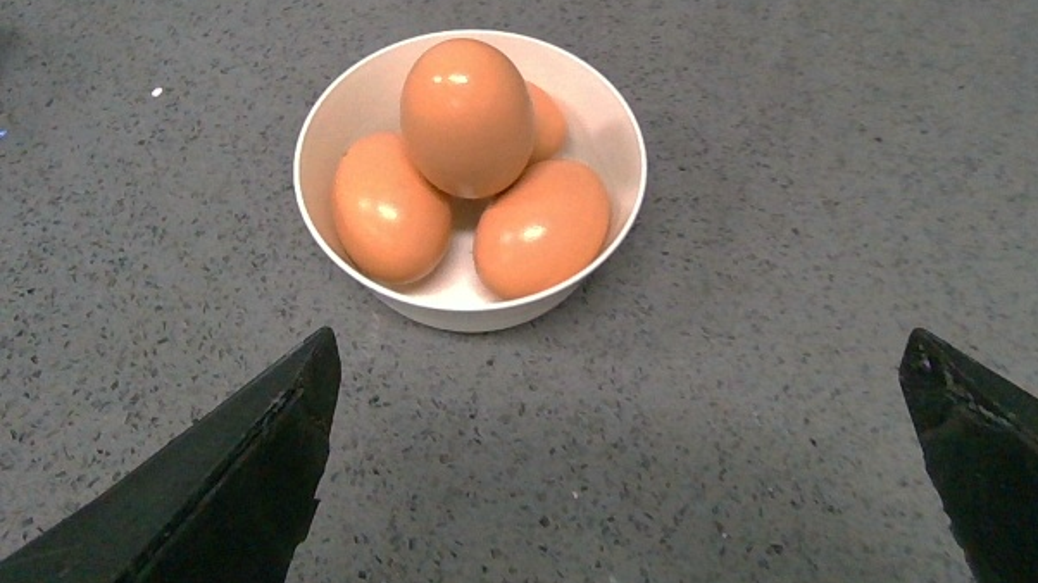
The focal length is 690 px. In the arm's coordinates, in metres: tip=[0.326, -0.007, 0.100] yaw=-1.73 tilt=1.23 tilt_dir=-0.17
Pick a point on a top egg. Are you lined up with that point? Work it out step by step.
Top egg: at (466, 106)
Where the gripper would land if it went straight down: (548, 563)
Offset right in the image: about -0.032 m
Offset up in the image: about 0.103 m
Image right, in the arm's axes = (cos(yaw), sin(yaw)) = (cos(-1.73), sin(-1.73)) = (-0.159, -0.987)
Image up, in the arm's axes = (-sin(yaw), cos(yaw)) = (0.987, -0.159)
Move = offset right * image right + offset up * image up = -0.032 * (-0.159, -0.987) + 0.103 * (0.987, -0.159) = (0.107, 0.015) m
Target = tip + move = (0.326, -0.007) + (0.107, 0.015) = (0.433, 0.008) m
Length of the move = sqrt(0.107^2 + 0.015^2) = 0.108 m
Lined up (within 0.02 m)? 0.108 >= 0.02, so no
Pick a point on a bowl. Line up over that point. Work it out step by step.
Bowl: at (347, 102)
Where the gripper would land if it went straight down: (548, 563)
Offset right in the image: about -0.080 m
Offset up in the image: about 0.137 m
Image right, in the arm's axes = (cos(yaw), sin(yaw)) = (cos(-1.73), sin(-1.73)) = (-0.159, -0.987)
Image up, in the arm's axes = (-sin(yaw), cos(yaw)) = (0.987, -0.159)
Move = offset right * image right + offset up * image up = -0.080 * (-0.159, -0.987) + 0.137 * (0.987, -0.159) = (0.148, 0.057) m
Target = tip + move = (0.326, -0.007) + (0.148, 0.057) = (0.474, 0.050) m
Length of the move = sqrt(0.148^2 + 0.057^2) = 0.159 m
Lined up already (within 0.02 m)? 0.159 >= 0.02, so no
